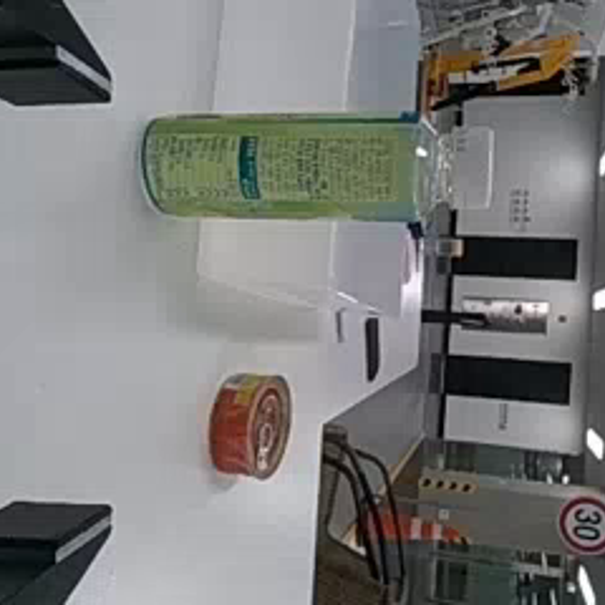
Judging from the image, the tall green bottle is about 14.3 cm long.
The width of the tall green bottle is 4.9 cm.
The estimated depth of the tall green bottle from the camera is 25.6 cm.
